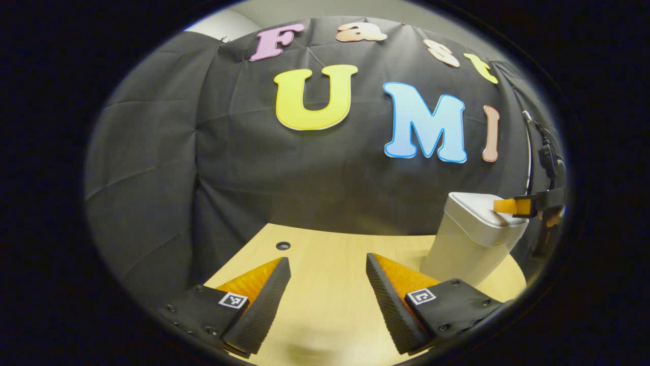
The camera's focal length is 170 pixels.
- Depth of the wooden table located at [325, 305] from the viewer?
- Maybe 338 mm.
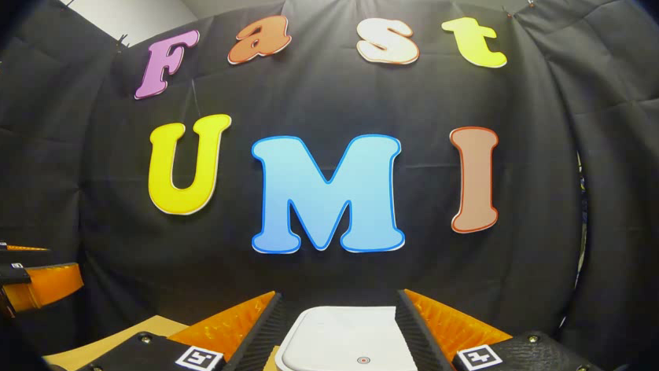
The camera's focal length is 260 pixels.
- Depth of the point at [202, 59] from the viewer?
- Maybe 664 mm.
